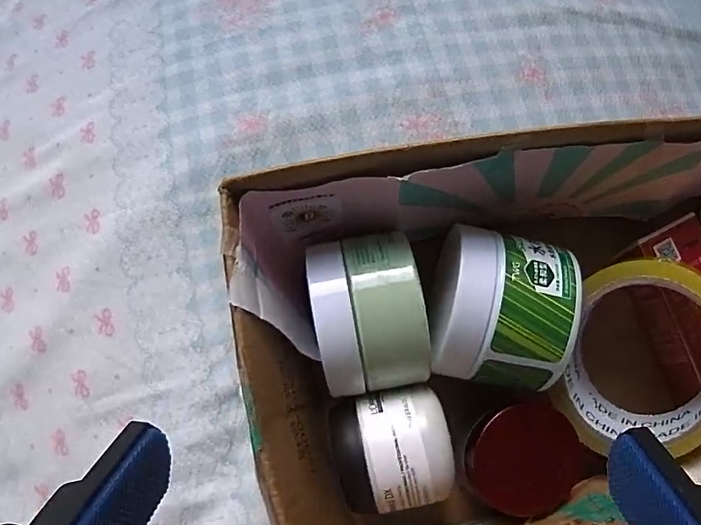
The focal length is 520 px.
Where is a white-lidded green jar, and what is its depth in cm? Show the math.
Location: (506, 295)
Edges: (492, 383), (520, 238)
Apparent span = √((520 - 492)² + (383 - 238)²) = 148 px
Physical span ≈ 6.2 cm
Depth = focal length · physical span / apparent span = 520 · 6.2 / 148 = 21.8 cm
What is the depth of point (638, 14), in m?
0.310
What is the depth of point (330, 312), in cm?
19.8
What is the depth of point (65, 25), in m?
0.292
